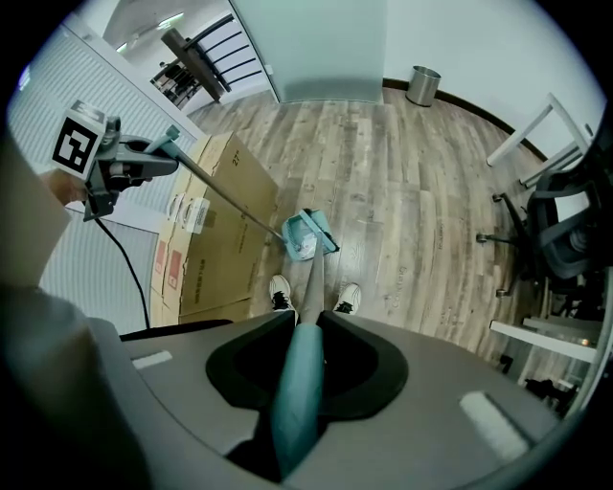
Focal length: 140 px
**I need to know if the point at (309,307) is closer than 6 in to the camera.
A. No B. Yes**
B.

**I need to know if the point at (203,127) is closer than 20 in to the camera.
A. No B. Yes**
A.

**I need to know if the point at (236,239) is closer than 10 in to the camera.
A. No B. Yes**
A.

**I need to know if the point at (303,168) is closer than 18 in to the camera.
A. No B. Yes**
A.

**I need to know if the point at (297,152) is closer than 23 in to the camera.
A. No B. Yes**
A.

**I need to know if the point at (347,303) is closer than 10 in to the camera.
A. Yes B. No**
B.

